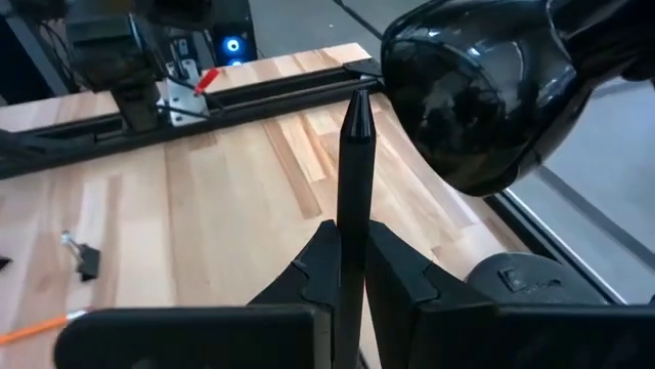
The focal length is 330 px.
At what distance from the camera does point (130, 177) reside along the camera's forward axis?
1.398ft

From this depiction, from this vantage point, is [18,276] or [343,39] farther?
[343,39]

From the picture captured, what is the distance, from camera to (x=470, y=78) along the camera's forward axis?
17.7 cm

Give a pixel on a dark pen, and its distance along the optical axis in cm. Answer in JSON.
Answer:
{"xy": [355, 174], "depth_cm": 9.4}

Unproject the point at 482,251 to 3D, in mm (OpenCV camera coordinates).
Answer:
(165, 72, 349)

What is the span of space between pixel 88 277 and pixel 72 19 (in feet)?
0.895

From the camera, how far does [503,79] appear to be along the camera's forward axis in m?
0.173

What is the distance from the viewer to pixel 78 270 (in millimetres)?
318

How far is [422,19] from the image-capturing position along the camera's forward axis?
0.619ft

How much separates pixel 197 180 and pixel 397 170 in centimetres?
25.7

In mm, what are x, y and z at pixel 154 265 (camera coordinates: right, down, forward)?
(-176, 85, 339)

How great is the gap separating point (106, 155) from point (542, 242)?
0.542m

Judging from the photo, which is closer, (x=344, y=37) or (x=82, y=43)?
(x=82, y=43)

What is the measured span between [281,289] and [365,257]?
3.7cm

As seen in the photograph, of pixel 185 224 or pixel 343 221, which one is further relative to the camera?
pixel 185 224

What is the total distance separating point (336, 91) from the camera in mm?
538

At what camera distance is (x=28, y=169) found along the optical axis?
0.426 meters

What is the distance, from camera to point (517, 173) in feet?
0.653
